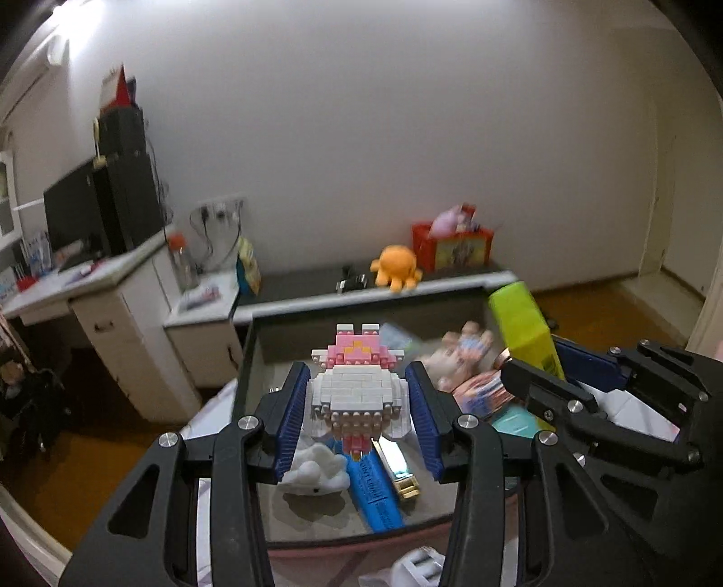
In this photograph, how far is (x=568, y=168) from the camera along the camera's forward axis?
120.4 centimetres

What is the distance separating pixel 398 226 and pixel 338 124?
1.774ft

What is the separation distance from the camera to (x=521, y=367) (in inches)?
3.91

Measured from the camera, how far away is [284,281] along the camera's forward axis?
1171mm

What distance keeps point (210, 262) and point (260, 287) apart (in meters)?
0.30

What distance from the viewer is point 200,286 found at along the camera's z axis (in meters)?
1.07

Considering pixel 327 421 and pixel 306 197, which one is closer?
pixel 327 421

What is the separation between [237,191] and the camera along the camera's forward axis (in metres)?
1.05

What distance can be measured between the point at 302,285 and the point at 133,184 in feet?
2.74

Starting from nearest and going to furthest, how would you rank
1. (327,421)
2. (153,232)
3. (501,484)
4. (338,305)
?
(501,484) < (327,421) < (338,305) < (153,232)

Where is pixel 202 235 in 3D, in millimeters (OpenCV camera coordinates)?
(-685, -277, 1104)

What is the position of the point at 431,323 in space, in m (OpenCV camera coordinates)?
(0.090, 0.030, 0.317)

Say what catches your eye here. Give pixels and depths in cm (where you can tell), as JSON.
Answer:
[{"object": "low cabinet", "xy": [316, 294], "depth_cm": 105.2}, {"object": "grey box", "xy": [253, 361], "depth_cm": 25.9}, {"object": "red box", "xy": [452, 246], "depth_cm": 110.3}, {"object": "highlighter", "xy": [520, 316], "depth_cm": 11.2}, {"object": "small doll", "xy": [466, 352], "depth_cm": 23.8}, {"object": "monitor", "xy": [82, 212]}]

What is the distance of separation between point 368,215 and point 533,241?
104.4cm

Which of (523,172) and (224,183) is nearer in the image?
(224,183)

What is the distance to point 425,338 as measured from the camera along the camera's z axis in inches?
12.55

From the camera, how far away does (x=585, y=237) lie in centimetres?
146.5

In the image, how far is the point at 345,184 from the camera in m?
1.12
